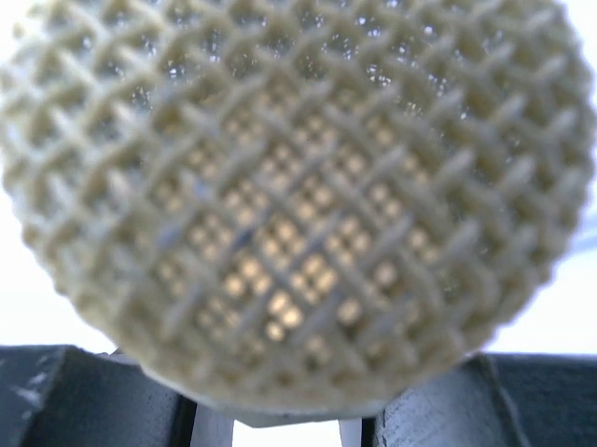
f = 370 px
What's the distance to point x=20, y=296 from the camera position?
About 402 mm

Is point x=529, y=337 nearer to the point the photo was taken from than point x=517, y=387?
No

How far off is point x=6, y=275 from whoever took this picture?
About 403 mm

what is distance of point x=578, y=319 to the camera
About 465 mm

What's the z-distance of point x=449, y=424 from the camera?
About 30 mm

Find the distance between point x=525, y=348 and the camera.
About 512 mm

